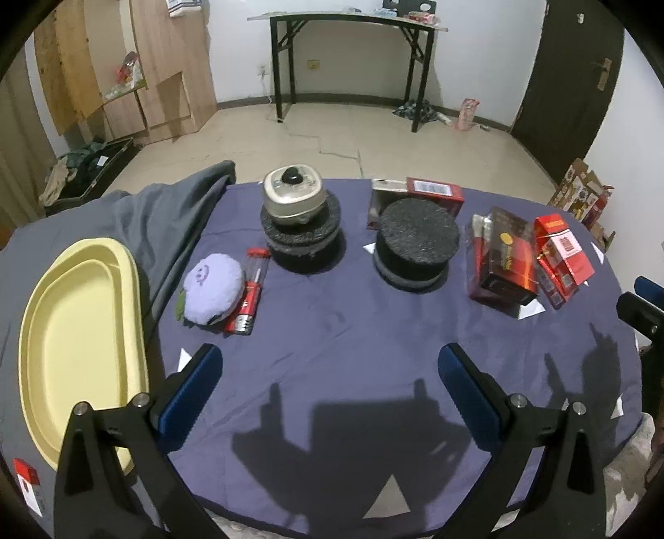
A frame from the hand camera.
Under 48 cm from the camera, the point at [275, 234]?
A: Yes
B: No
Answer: A
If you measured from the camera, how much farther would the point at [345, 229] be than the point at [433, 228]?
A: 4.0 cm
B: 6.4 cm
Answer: B
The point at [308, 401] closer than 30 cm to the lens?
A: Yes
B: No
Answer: A
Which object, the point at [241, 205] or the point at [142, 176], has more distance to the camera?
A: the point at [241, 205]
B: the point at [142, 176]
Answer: B
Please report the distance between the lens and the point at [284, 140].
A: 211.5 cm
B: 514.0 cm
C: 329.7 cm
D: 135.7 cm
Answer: D
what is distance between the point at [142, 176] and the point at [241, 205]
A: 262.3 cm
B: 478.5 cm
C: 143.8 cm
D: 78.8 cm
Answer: C
